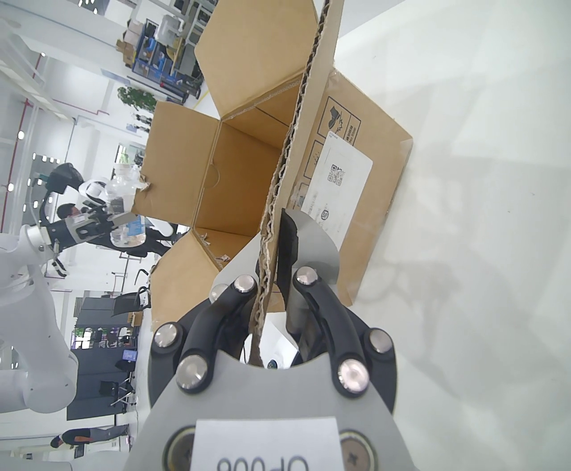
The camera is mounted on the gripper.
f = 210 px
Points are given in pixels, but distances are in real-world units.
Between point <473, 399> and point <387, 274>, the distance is 13 centimeters.
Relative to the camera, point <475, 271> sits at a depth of 18 centimeters.
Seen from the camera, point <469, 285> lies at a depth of 18 centimeters.
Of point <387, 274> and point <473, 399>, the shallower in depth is point <473, 399>.
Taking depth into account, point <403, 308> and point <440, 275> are 5 centimeters apart.
